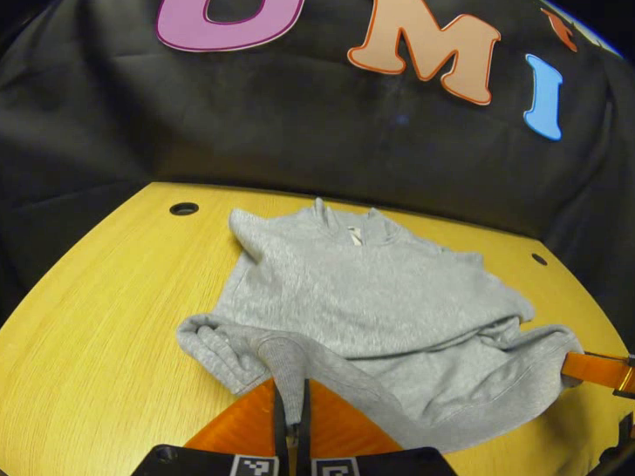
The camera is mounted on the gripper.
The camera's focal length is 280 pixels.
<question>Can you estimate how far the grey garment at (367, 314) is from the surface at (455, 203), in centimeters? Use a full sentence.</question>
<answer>In the real scene, the surface at (455, 203) and the grey garment at (367, 314) are separated by 47.6 centimeters, point to point.</answer>
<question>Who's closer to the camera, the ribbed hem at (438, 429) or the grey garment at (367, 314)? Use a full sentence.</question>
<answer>In this photo, of the ribbed hem at (438, 429) and the grey garment at (367, 314), the one closer to the camera is the ribbed hem.</answer>
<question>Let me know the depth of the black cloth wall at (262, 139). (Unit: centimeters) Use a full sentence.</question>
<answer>The range from the camera to the black cloth wall at (262, 139) is 49.9 centimeters.</answer>
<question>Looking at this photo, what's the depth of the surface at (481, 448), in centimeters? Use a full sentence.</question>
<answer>The surface at (481, 448) lies at roughly 14.0 centimeters from the camera.</answer>
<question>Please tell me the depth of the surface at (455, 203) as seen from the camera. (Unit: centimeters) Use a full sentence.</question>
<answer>From the lens, the surface at (455, 203) is about 59.5 centimeters away.</answer>
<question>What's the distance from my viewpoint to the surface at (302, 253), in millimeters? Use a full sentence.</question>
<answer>The surface at (302, 253) sits 306 millimeters from the camera.</answer>
